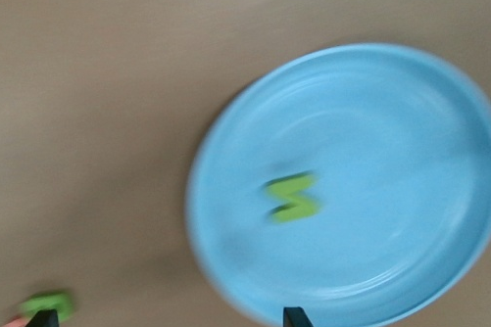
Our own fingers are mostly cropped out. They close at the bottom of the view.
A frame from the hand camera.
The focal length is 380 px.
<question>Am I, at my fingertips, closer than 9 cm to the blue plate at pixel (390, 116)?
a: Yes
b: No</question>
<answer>b</answer>
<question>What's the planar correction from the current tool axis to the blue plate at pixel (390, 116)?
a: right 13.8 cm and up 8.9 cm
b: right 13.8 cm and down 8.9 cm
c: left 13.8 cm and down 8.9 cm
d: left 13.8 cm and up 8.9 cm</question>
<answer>a</answer>
